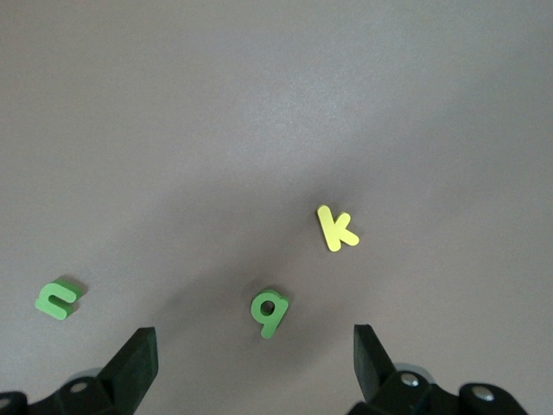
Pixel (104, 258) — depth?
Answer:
approx. 24.1 centimetres
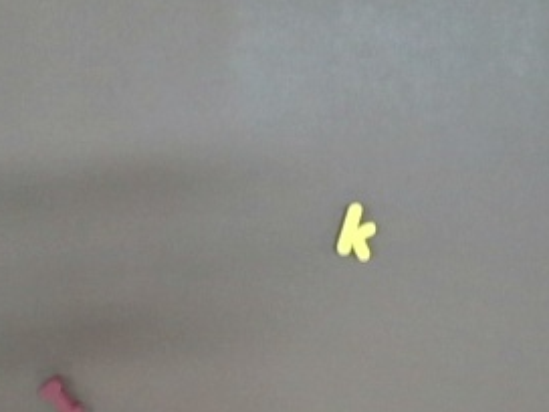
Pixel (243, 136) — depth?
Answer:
approx. 50.9 centimetres
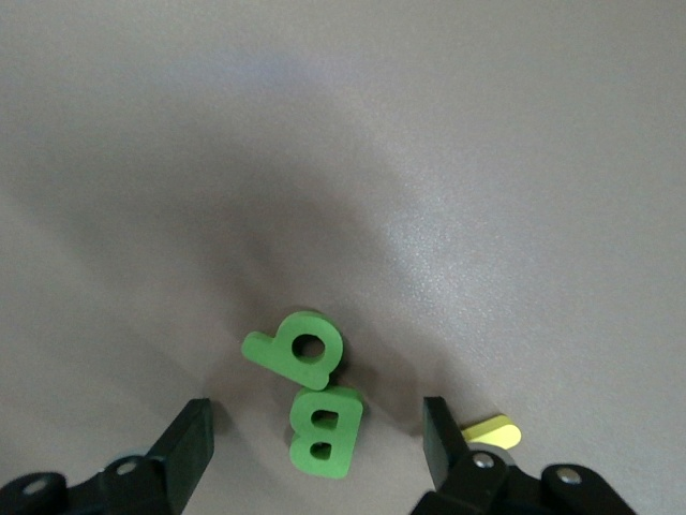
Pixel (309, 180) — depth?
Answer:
approx. 14.2 centimetres
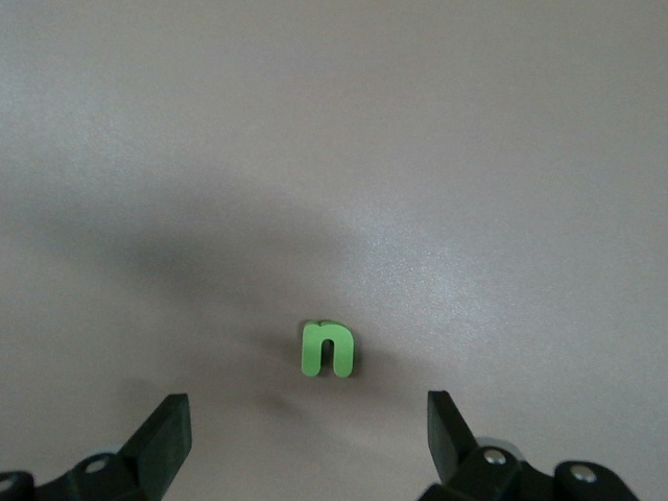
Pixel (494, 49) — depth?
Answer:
approx. 19.8 centimetres
